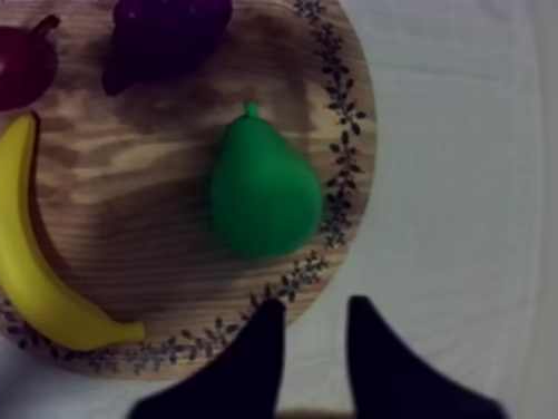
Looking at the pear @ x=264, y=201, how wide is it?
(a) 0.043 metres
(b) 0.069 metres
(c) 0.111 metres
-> (b)
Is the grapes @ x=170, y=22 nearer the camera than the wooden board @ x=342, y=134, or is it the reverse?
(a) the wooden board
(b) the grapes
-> (b)
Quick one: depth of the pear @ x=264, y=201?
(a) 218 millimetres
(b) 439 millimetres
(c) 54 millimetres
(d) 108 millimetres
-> (a)
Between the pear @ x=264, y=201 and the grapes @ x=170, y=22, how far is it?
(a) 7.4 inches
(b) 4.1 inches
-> (b)
